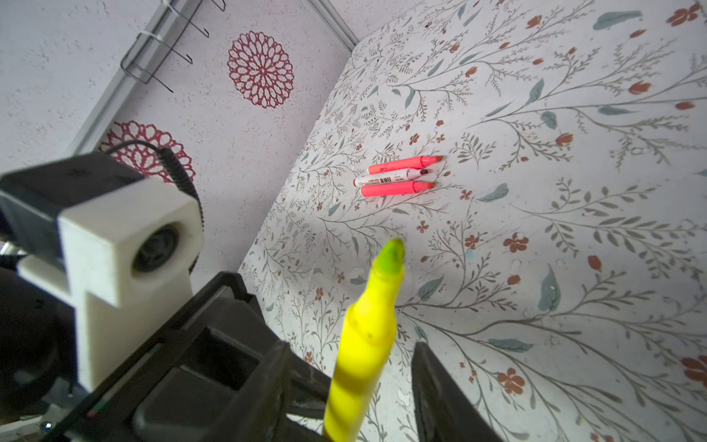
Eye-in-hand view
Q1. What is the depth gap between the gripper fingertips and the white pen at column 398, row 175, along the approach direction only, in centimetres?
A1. 24.6

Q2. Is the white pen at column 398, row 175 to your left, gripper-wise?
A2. No.

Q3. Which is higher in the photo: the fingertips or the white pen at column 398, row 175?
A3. The white pen at column 398, row 175.

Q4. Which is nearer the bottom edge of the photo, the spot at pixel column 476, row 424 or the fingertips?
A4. The spot at pixel column 476, row 424.

